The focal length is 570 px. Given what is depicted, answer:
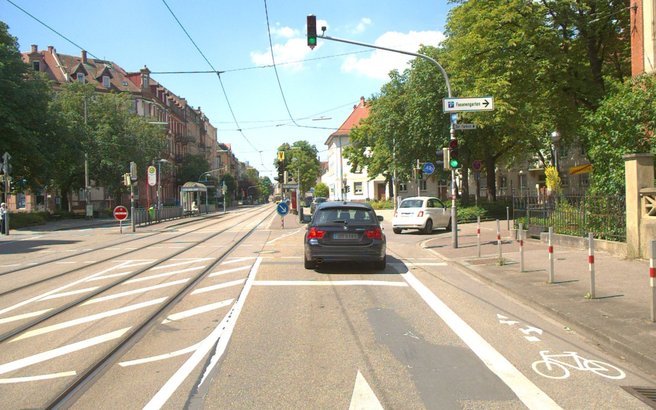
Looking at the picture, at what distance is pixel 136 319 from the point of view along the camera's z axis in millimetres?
7319

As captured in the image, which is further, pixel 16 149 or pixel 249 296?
pixel 16 149

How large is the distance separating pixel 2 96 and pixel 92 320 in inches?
1430

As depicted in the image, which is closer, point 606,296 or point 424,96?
point 606,296

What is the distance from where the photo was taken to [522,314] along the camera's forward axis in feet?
25.0

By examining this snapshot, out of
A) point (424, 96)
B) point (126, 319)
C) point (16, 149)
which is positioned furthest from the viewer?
point (16, 149)

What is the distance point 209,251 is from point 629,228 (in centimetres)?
1091

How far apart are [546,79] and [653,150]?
540 inches

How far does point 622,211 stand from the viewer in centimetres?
1260

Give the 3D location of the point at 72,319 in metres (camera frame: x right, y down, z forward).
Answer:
(-3.25, 1.39, 7.37)

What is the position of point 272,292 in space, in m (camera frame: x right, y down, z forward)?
(-0.90, 1.35, 9.28)

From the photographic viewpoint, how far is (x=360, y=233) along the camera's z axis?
11408mm

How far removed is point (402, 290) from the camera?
9.50m

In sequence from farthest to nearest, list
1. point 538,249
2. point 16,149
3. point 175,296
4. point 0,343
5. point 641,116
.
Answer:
point 16,149 → point 538,249 → point 641,116 → point 175,296 → point 0,343

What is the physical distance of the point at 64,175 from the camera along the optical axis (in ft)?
163

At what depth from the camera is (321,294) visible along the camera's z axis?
29.9ft

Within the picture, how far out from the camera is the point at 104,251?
59.3 feet

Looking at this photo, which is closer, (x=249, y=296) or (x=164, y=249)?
(x=249, y=296)

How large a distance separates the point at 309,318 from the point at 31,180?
44.6 m

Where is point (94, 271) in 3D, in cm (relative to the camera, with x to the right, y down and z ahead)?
(-514, 138, 1274)

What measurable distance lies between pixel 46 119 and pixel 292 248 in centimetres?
3270

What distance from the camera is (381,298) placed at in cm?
875

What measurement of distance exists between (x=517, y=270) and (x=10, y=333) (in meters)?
8.52
